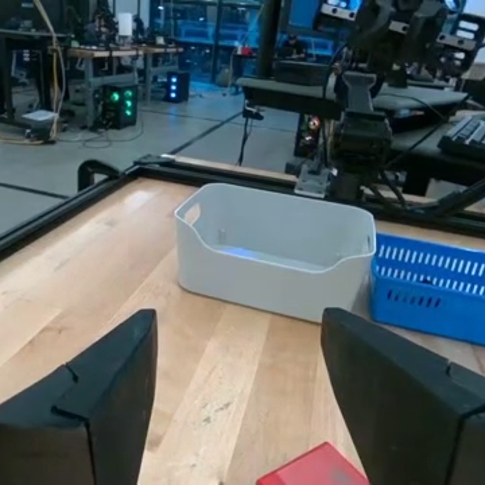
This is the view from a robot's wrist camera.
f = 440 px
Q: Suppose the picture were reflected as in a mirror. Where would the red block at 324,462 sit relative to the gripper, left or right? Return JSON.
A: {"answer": "left"}
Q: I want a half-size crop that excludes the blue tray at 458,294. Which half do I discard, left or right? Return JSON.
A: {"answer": "right"}
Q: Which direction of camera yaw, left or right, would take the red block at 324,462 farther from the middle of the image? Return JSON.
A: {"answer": "left"}
